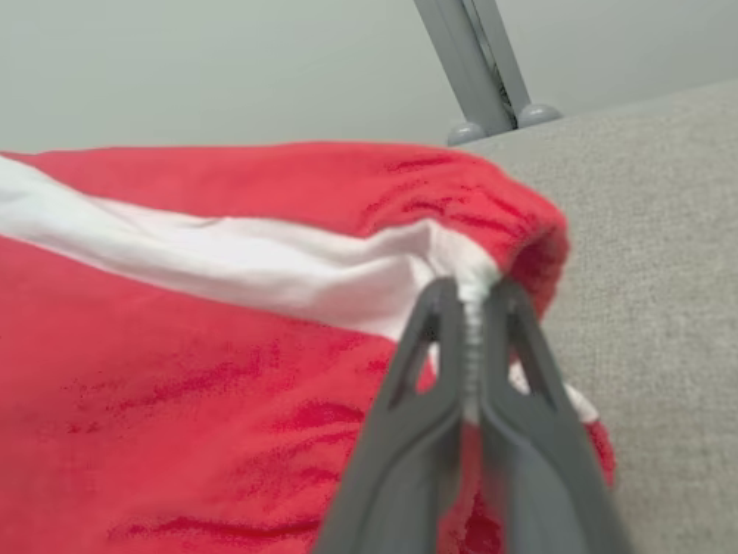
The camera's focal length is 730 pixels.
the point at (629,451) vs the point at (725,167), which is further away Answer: The point at (725,167)
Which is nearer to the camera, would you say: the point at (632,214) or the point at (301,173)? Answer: The point at (301,173)
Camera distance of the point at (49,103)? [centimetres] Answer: 77.8 cm
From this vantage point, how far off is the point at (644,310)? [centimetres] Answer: 20.3 cm
